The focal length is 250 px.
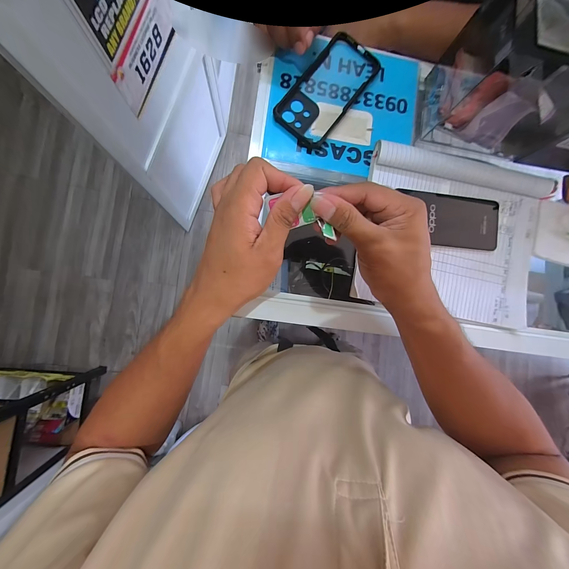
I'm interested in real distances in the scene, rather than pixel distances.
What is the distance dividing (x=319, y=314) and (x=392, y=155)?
231 mm

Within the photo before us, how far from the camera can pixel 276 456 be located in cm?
18.0

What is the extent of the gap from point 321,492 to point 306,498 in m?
0.011

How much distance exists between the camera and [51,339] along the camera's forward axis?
120.7 cm

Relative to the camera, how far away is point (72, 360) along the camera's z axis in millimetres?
1220

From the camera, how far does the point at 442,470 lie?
177mm

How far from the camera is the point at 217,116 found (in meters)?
1.119

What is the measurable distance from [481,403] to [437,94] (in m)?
0.375

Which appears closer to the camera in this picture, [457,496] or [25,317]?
[457,496]

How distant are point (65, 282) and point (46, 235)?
0.256 meters

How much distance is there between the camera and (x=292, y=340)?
1322 millimetres

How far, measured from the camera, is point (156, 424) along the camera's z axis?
0.873 ft

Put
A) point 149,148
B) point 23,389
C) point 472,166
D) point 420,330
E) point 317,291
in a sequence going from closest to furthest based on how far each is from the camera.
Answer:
1. point 420,330
2. point 472,166
3. point 317,291
4. point 149,148
5. point 23,389

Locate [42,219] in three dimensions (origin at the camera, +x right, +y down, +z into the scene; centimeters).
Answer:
(-121.6, -32.6, 124.2)

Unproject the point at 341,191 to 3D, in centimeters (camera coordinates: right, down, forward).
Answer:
(4.9, -7.9, 21.1)

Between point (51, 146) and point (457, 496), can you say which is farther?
point (51, 146)

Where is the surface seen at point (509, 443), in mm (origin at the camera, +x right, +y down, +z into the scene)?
(229, 162, 251)

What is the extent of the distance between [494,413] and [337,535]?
0.218 meters

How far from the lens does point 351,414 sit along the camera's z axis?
0.745ft

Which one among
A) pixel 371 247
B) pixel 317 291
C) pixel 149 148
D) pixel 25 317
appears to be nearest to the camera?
pixel 371 247

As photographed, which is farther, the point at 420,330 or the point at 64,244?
the point at 64,244

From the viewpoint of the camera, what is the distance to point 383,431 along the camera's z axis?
0.208 metres

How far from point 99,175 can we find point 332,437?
64.48 inches
